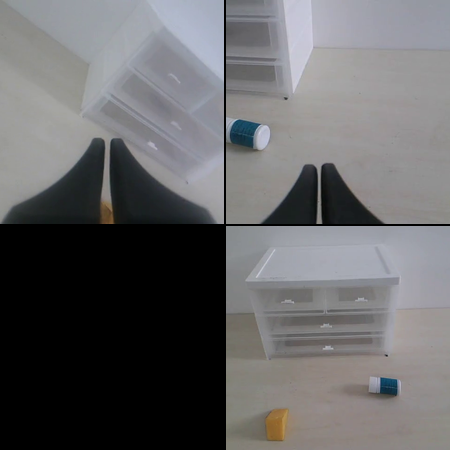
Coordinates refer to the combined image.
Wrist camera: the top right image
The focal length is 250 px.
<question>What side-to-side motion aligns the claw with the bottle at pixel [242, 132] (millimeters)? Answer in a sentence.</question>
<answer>Relative to the jaws, the side-to-side position of the bottle at pixel [242, 132] is 106 mm left.</answer>
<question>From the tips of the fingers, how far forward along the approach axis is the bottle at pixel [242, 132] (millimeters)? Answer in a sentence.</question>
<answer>The fingertips would draw even with the bottle at pixel [242, 132] after a forward move of 228 mm.</answer>
